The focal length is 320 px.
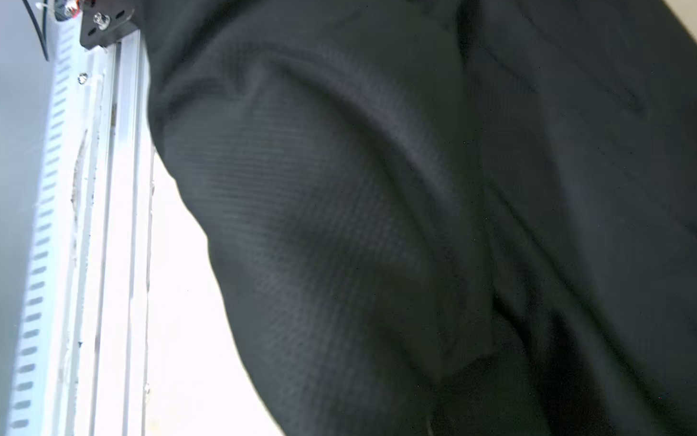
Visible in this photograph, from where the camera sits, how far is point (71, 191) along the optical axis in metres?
0.30

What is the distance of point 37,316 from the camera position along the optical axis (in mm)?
284

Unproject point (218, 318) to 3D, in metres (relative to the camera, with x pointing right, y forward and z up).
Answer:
(-0.076, 0.204, -0.055)

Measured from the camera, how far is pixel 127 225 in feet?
0.85

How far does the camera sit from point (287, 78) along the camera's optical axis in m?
0.08

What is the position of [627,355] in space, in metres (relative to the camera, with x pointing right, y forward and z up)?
(0.097, 0.102, -0.045)

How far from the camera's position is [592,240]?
0.367 feet

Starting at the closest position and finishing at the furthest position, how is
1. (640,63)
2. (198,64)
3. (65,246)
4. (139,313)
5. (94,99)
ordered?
(198,64) < (640,63) < (139,313) < (65,246) < (94,99)

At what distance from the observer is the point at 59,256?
287 mm

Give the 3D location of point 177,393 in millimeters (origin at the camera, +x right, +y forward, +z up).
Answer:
(-100, 207, -97)

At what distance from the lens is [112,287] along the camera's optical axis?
0.25 m

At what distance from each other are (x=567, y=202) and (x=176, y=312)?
228 mm

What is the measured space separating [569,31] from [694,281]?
0.11m

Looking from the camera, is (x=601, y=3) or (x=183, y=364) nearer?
(x=601, y=3)

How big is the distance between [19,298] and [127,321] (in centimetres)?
13.3

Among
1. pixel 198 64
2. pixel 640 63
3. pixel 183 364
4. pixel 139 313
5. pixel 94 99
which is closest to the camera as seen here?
pixel 198 64

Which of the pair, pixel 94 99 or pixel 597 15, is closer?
pixel 597 15

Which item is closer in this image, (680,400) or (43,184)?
(680,400)

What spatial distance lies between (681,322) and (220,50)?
0.16 m

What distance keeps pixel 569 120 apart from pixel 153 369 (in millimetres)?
267

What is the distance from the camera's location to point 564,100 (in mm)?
128

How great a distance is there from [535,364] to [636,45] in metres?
0.13

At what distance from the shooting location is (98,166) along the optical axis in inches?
11.40
